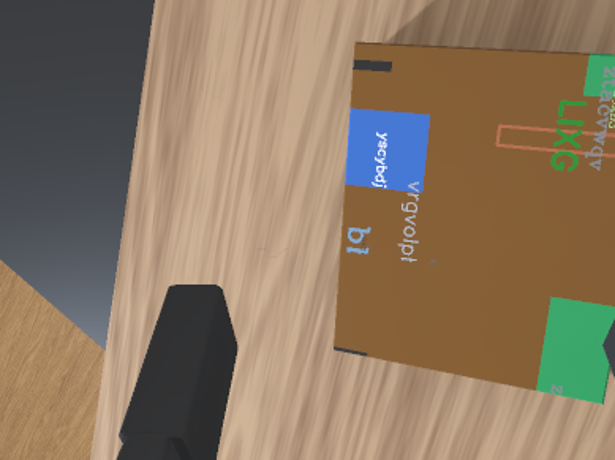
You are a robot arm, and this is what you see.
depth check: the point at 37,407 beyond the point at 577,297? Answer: yep
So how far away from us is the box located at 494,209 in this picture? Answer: 0.206 m
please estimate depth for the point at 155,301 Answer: 0.310 m
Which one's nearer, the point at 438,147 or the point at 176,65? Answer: the point at 438,147
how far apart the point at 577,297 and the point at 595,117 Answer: 0.065 m
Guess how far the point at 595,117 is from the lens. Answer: 0.187 m
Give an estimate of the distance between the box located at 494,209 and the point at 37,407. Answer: 1.354 m
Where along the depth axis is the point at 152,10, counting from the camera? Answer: 0.284 m
